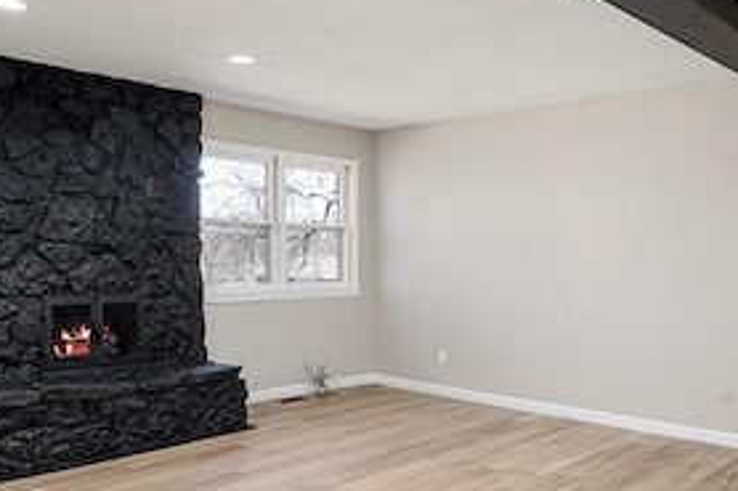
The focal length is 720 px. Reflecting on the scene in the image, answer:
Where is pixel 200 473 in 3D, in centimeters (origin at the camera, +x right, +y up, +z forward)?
(-97, -130, 410)

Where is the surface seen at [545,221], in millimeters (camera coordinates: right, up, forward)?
(1405, 191, 5779)

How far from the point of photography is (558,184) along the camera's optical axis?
18.7 feet

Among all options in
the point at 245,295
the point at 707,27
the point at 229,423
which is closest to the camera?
the point at 707,27

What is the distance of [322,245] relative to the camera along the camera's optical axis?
6.83 m

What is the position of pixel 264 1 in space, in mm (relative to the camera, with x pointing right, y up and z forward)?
(-505, 1168, 3464)

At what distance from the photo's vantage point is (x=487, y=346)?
6144 millimetres

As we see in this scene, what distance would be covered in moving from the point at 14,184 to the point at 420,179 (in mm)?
3443

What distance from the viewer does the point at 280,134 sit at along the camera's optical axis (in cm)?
631

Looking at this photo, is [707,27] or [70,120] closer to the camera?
[707,27]

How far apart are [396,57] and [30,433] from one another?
3072 mm

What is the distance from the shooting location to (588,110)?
555 cm

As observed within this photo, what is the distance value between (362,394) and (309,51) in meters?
3.29

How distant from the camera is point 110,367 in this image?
4.97 m

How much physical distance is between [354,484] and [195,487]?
858 mm

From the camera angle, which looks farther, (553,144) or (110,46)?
(553,144)

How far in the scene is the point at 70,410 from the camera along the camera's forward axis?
4.27 meters

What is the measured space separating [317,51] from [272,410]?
292cm

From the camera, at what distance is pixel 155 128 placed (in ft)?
17.4

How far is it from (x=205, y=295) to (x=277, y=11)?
2.82 meters

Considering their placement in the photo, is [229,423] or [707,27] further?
[229,423]

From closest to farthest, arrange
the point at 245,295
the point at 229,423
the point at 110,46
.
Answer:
the point at 110,46
the point at 229,423
the point at 245,295

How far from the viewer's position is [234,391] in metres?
5.11
